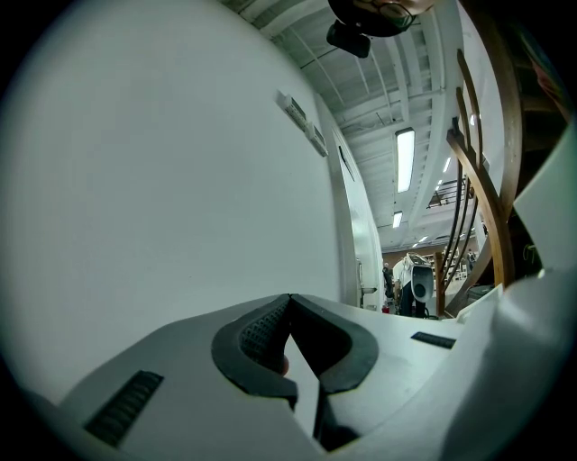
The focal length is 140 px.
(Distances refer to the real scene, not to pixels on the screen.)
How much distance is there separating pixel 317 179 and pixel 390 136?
2.024 m

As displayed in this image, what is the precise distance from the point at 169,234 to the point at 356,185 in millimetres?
1243

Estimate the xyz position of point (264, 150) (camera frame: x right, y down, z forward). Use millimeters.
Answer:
(-37, -113, 177)

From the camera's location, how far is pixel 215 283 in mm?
97

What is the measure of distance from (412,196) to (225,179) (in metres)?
4.149

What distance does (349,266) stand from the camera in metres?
0.362

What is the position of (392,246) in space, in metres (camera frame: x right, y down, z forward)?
(4.114, 0.687, 4.719)

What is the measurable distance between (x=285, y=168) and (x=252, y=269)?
0.541ft

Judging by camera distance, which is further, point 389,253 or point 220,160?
point 389,253

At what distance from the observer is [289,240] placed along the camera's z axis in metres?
0.187

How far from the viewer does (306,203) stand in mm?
251

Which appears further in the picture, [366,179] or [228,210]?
[366,179]

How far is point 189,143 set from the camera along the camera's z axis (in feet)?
0.307

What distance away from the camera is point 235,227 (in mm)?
123

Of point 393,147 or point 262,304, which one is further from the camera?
point 393,147

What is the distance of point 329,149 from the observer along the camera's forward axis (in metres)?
0.486

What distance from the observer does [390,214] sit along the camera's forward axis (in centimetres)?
353.3
